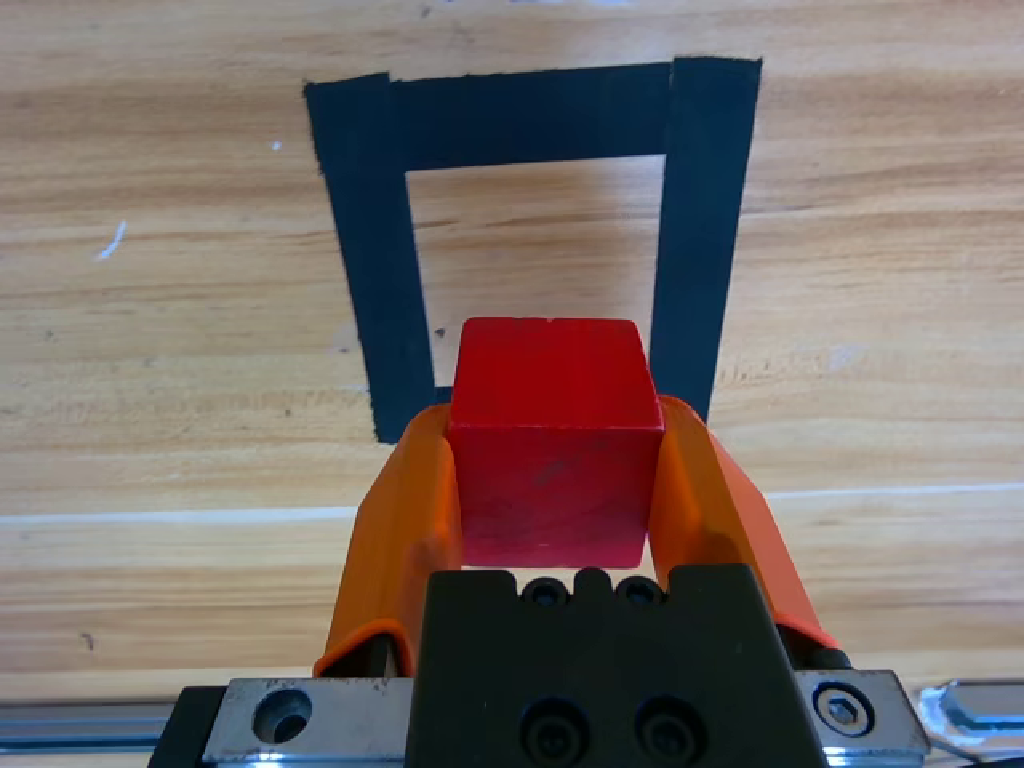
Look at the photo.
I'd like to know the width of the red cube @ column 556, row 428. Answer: 3.9 cm
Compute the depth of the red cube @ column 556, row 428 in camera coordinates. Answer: 11.4 cm
